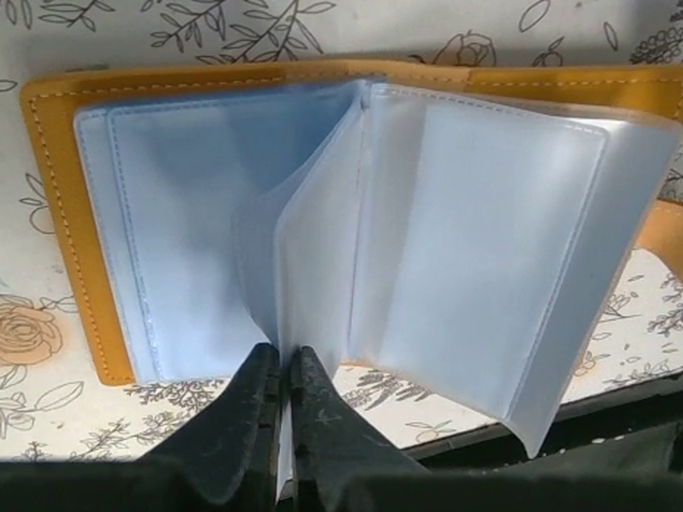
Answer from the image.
nearer item, point (x=485, y=437) vs the card holder at pixel (x=64, y=211): card holder at pixel (x=64, y=211)
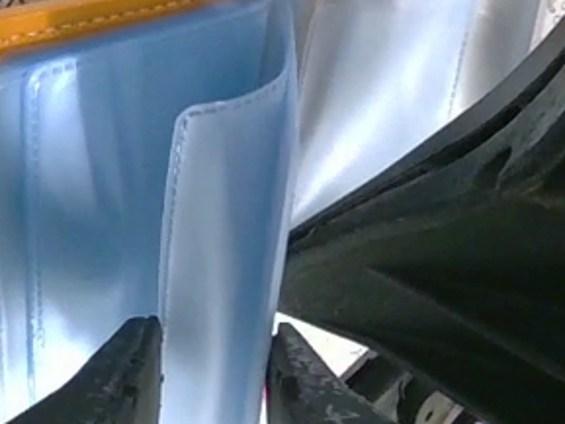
nearer item, point (x=88, y=292) vs point (x=341, y=137): point (x=88, y=292)
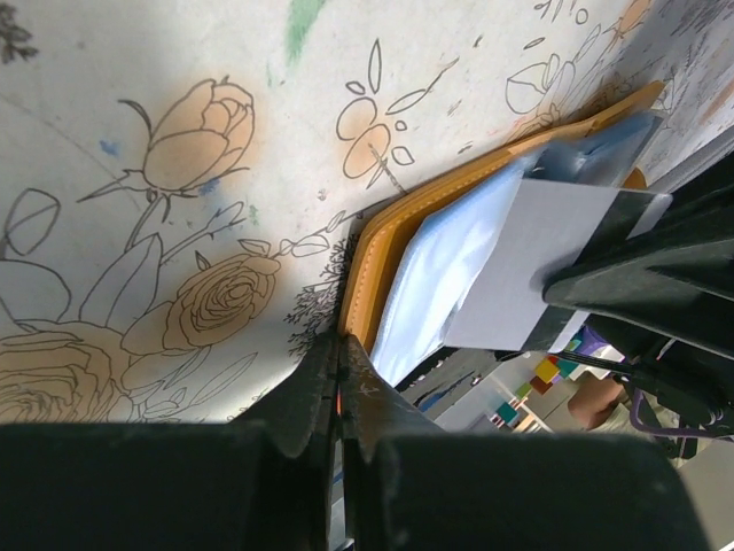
nearer item, the thin pale rectangular credit card at pixel (x=544, y=247) vs point (x=481, y=183): point (x=481, y=183)
